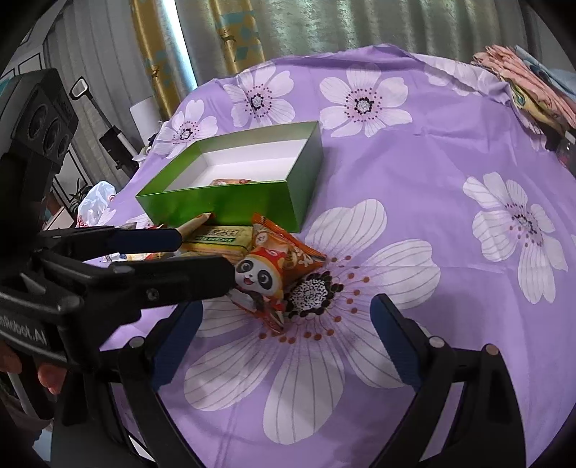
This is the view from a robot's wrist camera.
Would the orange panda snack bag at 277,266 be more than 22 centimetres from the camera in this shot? Nope.
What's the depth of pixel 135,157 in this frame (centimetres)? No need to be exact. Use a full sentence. From the viewpoint of this photo, pixel 135,157 is 63 centimetres away.
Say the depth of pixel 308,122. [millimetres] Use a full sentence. Pixel 308,122 has a depth from the camera of 324 millimetres.
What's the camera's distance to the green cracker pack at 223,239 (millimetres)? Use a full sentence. The green cracker pack at 223,239 has a depth from the camera of 230 millimetres.
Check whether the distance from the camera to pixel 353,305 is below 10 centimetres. Nope.
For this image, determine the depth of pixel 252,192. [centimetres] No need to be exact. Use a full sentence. From where the picture was taken, pixel 252,192 is about 22 centimetres away.
